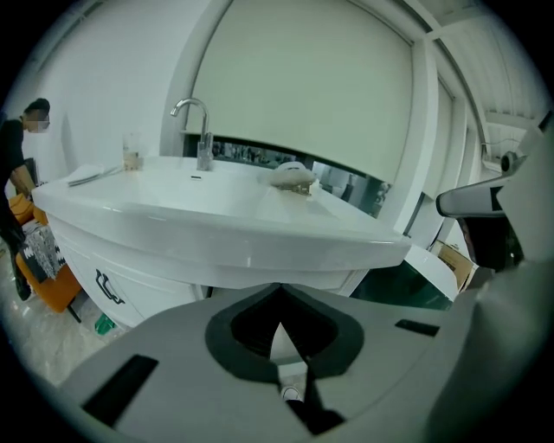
Prompt: What distance separates the sink at <190, 187> from the camera?
Response: Approximately 0.417 meters

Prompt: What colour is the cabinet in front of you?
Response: The cabinet is white.

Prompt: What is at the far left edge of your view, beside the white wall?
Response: A person

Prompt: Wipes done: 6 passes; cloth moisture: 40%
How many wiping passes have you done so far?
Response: I have done 6 passes.

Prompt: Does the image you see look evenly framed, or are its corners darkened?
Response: The corners are darkened

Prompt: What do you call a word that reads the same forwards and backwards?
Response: A palindrome

